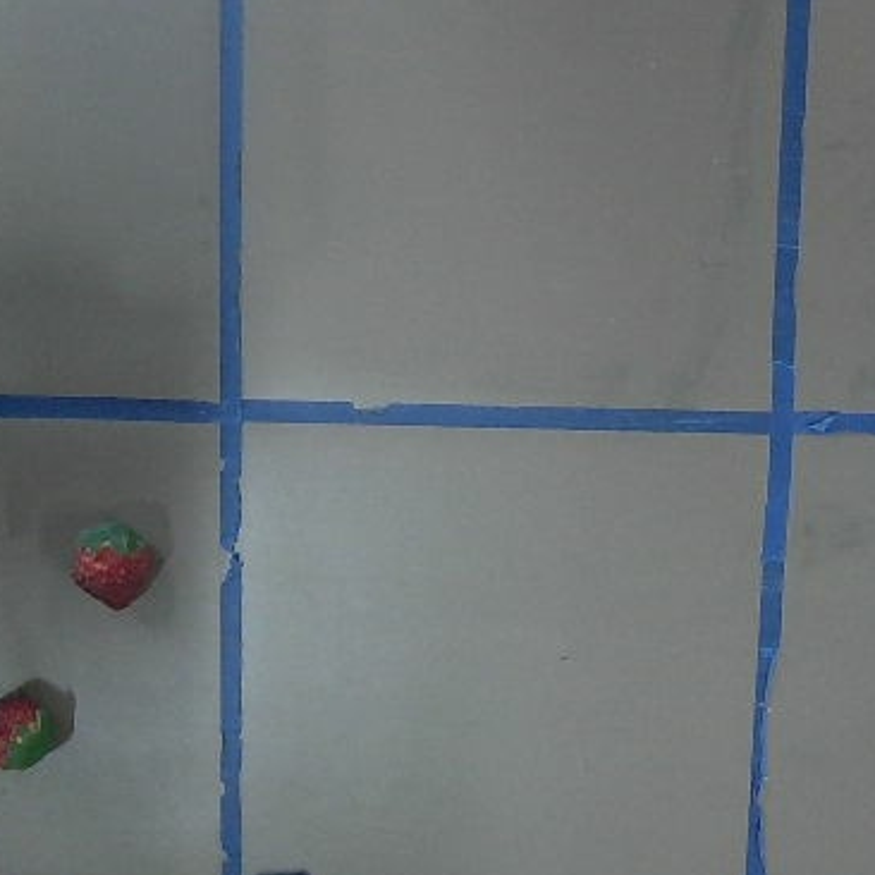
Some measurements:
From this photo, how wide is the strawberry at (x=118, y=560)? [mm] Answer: 34 millimetres
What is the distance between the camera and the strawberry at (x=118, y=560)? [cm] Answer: 47.1 centimetres
